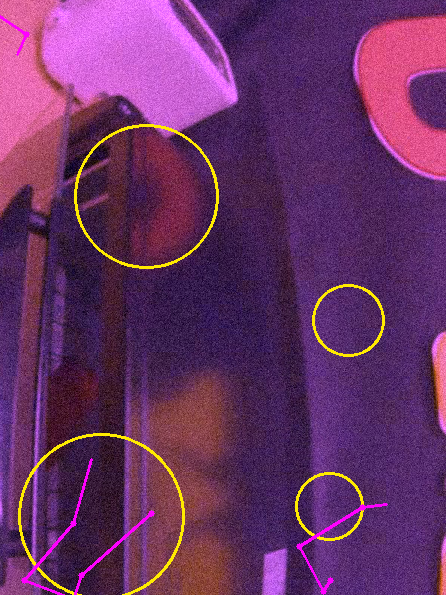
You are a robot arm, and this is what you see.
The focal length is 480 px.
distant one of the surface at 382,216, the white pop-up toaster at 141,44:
The surface at 382,216.
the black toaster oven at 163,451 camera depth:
7.6 inches.
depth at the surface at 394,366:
20.3 inches.
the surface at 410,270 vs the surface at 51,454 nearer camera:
The surface at 51,454.
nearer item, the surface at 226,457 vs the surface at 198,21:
The surface at 226,457.
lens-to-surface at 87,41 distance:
17.4 inches.
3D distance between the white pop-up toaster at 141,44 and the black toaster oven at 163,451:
16.7 inches.
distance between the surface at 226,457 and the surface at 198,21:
19.7 inches.
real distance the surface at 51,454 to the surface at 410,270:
19.0 inches.
